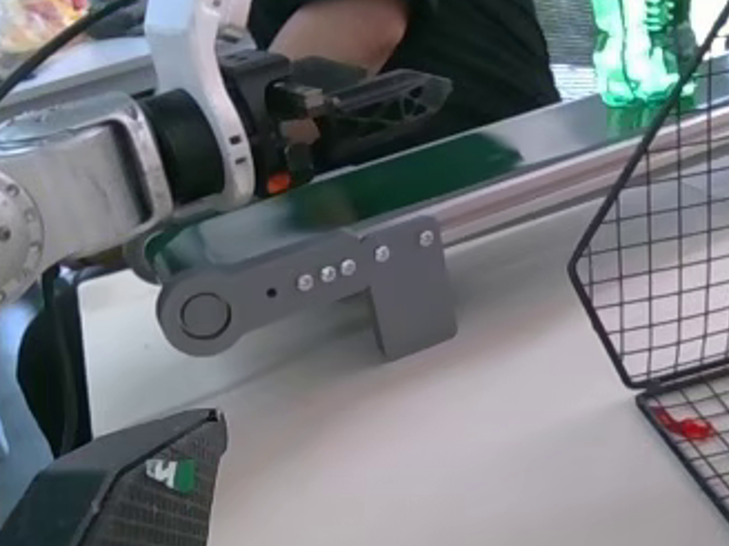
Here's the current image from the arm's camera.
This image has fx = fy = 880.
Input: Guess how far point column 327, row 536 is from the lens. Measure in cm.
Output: 34.0 cm
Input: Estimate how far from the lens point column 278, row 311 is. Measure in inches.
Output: 16.4 in
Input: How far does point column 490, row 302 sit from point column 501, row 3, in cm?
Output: 51.5 cm
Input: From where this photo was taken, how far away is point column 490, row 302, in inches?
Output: 19.1 in
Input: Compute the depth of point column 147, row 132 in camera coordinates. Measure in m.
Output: 0.391 m
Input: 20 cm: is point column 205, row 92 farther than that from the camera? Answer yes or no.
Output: Yes
